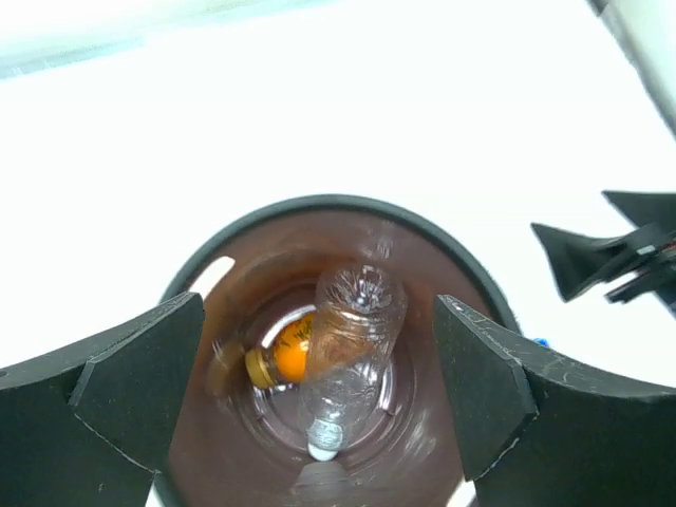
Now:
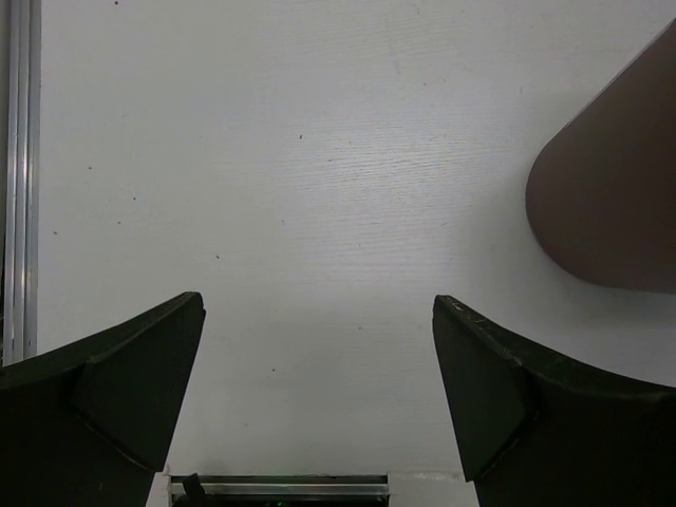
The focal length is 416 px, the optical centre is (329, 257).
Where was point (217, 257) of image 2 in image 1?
out of view
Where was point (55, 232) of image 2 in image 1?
out of view
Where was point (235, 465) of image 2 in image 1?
out of view
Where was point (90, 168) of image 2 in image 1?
out of view
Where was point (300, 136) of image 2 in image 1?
hidden
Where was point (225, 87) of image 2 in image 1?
out of view
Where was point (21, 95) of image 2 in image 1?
out of view
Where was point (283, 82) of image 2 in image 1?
out of view
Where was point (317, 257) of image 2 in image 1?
out of view
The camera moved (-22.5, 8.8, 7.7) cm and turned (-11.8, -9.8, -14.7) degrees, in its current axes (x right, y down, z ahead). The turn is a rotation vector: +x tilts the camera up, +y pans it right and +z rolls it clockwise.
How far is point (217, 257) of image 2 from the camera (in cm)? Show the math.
Same point in image 1: out of view, so can't triangulate
Depth ≈ 40.1 cm
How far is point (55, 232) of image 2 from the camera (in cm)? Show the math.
Same point in image 1: out of view, so can't triangulate
Depth ≈ 41.8 cm
